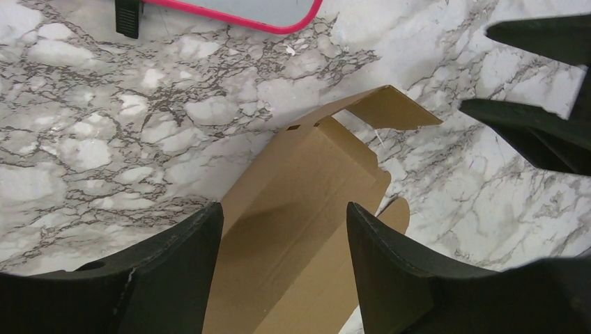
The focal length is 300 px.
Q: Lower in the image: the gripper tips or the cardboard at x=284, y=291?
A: the cardboard at x=284, y=291
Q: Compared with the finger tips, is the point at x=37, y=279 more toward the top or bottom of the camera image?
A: bottom
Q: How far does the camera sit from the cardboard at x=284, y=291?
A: 6.8 inches
